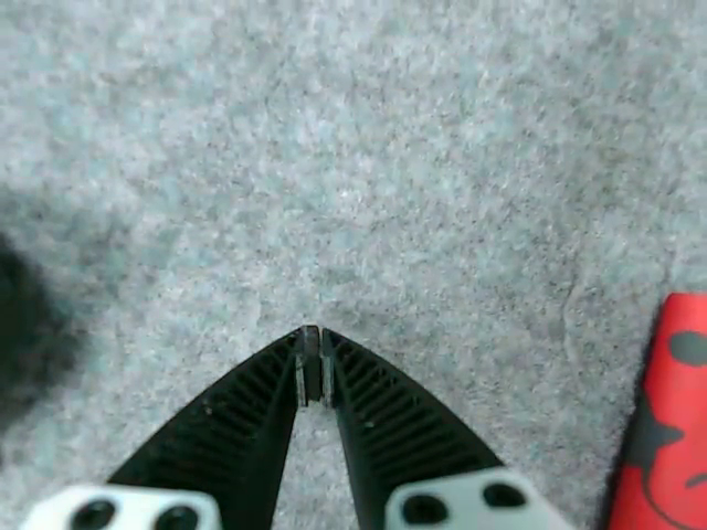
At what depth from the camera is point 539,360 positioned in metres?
0.143

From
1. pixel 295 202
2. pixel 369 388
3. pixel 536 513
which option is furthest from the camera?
pixel 295 202

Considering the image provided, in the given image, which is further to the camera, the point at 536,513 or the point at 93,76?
the point at 93,76

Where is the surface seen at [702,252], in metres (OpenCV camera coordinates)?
(0.104, -0.002, 0.145)

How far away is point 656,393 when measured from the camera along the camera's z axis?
13.9cm

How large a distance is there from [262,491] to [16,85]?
0.359 feet

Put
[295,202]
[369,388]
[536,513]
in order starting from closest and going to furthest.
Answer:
1. [536,513]
2. [369,388]
3. [295,202]

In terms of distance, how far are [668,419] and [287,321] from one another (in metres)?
0.105

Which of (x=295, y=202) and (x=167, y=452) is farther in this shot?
(x=295, y=202)

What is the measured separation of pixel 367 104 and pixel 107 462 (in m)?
0.116

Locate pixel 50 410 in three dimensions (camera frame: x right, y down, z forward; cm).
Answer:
(-7.4, 3.9, 12.9)

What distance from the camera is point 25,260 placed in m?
0.125

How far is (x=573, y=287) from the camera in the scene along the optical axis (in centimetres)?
14.2

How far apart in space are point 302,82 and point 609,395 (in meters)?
0.123

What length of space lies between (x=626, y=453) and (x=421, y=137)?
0.109 meters

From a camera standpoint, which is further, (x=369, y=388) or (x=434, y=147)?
(x=434, y=147)

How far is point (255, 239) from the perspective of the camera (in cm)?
13.1

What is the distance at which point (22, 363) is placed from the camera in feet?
0.419

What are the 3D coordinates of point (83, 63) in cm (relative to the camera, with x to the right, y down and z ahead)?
(-6.2, -4.7, 12.2)

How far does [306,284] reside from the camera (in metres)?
0.133

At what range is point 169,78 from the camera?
12.4 centimetres

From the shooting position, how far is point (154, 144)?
125 mm

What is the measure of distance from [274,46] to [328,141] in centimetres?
2.7
